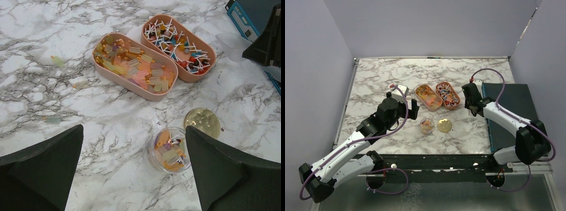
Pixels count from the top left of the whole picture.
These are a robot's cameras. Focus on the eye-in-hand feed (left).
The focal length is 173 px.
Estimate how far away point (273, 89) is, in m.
0.46
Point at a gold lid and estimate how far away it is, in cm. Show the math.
Pixel: (203, 122)
Edges: (185, 116), (220, 126)
Size in the image = √((220 - 185)² + (126 - 116)²) = 36 px
True size ≈ 8.5 cm
Distance from the camera = focal length · true size / size in the image = 173 · 8.5 / 36 = 40.8 cm
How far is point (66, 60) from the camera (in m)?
0.40
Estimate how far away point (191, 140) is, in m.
0.13
